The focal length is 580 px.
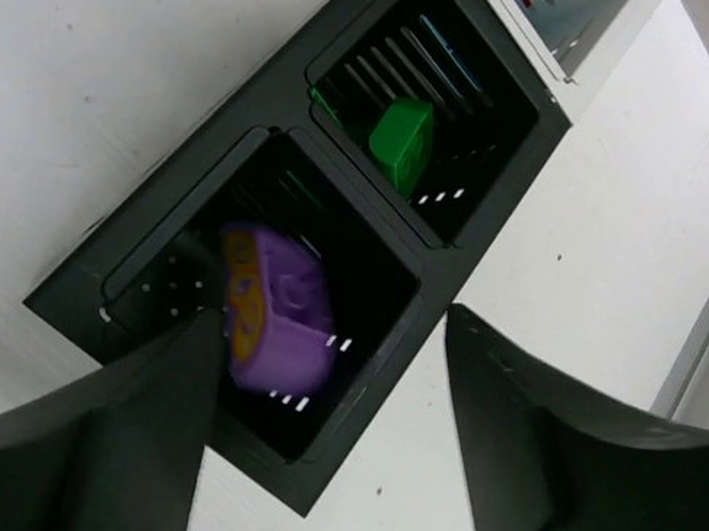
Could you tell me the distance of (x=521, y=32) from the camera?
0.23 meters

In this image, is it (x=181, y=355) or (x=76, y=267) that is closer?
(x=181, y=355)

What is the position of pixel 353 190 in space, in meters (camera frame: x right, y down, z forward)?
(0.000, -0.025, 0.191)

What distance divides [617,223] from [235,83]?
0.32 meters

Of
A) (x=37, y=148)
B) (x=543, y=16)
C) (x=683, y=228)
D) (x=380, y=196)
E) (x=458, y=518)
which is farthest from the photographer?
(x=683, y=228)

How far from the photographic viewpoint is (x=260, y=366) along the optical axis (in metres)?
0.18

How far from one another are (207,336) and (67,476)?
6.7cm

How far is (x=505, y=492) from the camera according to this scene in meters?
0.10

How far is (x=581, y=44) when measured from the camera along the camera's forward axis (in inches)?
10.39

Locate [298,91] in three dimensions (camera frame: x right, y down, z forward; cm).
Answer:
(-1.8, -5.6, 18.3)

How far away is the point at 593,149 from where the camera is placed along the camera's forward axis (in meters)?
0.45

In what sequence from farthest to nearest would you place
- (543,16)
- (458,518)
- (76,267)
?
(458,518), (543,16), (76,267)

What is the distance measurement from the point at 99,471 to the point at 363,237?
5.28 inches

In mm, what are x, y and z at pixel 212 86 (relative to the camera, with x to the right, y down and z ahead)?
(-75, -94, 300)

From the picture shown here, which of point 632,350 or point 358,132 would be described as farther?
point 632,350

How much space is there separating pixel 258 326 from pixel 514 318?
0.26 metres

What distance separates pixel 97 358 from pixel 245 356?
0.145 feet

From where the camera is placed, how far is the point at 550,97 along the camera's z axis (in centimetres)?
24.0

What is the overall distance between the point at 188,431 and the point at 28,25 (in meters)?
0.23

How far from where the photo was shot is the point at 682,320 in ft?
1.64

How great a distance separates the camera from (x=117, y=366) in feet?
0.34

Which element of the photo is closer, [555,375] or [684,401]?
[555,375]

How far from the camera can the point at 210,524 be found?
298 millimetres
